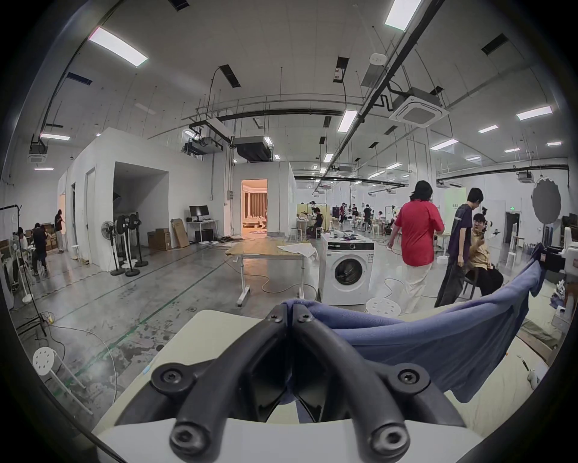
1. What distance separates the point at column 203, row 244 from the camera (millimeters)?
5178
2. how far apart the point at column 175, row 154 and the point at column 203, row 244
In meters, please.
3.123
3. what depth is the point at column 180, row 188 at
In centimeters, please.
470.5
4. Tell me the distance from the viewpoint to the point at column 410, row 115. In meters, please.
2.411
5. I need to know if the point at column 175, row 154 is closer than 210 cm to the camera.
no
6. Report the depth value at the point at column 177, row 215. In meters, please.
4.657
